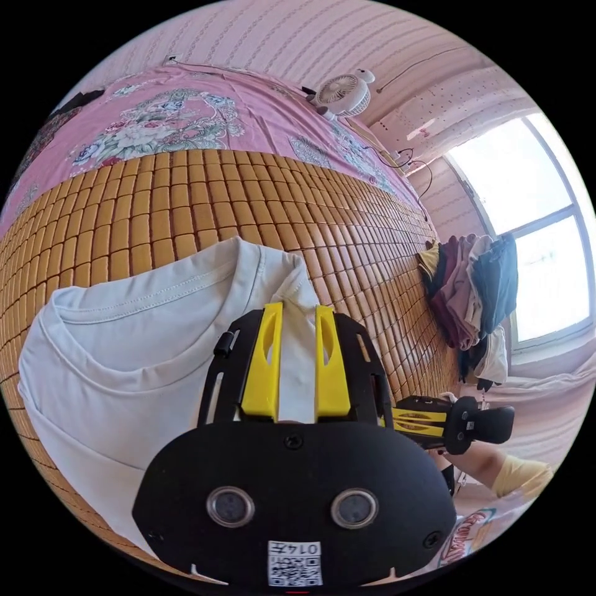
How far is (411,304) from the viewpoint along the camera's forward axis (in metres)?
0.40

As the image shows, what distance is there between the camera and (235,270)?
0.17 meters

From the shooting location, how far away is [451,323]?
437 millimetres

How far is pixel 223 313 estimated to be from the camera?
0.16m

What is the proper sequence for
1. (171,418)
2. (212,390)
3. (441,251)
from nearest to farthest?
(212,390), (171,418), (441,251)

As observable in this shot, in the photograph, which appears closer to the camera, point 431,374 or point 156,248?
point 156,248

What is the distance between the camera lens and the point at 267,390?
0.07m

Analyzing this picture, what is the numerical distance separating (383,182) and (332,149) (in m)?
0.29

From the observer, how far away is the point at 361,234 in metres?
0.34

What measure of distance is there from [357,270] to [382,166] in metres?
0.79

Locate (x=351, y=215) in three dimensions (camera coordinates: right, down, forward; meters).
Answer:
(0.114, -0.194, 0.342)

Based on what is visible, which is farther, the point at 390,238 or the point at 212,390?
the point at 390,238

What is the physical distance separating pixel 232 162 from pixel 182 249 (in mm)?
179

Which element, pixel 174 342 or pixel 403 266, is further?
pixel 403 266

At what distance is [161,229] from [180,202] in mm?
46

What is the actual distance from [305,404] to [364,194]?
514 millimetres

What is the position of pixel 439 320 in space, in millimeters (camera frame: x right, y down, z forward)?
(468, 52, 473)

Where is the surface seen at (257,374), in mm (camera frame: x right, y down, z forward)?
(-19, 31, 73)

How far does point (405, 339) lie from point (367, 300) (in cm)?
15.5

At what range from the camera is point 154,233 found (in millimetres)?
145

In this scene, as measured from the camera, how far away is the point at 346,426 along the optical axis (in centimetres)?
5.0

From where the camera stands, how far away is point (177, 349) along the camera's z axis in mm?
134

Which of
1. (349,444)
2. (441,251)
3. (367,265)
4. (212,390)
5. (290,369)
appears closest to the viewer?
(349,444)
